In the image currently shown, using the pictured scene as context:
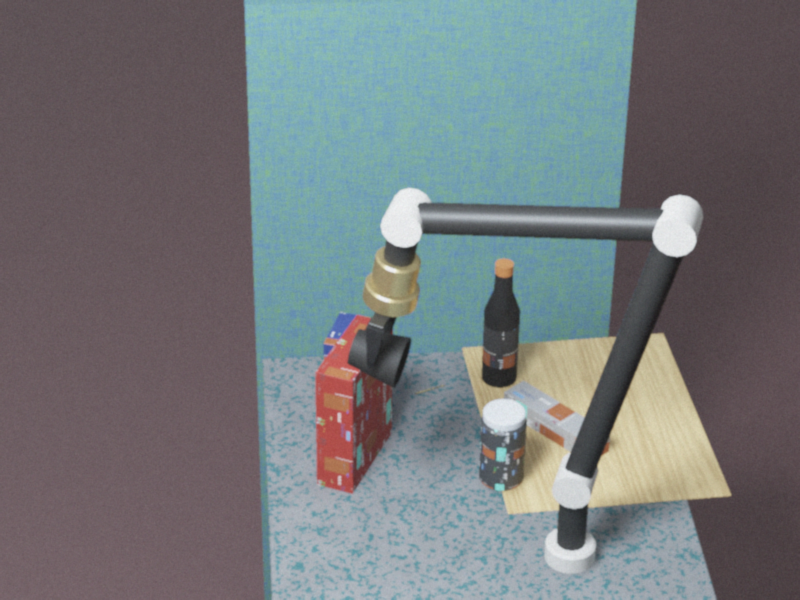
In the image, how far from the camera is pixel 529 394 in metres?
3.429

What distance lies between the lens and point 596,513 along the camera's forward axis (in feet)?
10.643

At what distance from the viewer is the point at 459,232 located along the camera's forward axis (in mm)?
2854

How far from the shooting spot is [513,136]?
3.747 meters

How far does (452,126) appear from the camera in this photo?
372.5 centimetres

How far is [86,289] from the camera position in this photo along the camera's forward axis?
5278mm

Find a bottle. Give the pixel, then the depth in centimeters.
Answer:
(501,330), 344.1 centimeters

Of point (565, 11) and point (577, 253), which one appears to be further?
point (577, 253)

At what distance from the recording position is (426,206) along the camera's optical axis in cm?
286.3

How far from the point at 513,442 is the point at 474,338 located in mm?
783

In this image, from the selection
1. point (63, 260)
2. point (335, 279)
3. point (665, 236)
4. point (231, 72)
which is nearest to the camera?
point (665, 236)

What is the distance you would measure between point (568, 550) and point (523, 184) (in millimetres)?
904

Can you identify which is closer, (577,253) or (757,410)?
(577,253)

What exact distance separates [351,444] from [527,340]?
33.94 inches

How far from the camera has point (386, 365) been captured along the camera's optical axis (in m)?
3.003

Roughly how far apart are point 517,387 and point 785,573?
1.243m

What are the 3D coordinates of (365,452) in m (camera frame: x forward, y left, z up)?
(3.290, 0.055, -0.241)

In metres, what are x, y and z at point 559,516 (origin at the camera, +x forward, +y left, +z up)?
(3.099, -0.237, -0.322)

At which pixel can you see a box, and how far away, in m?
(349, 416), 3.190 m
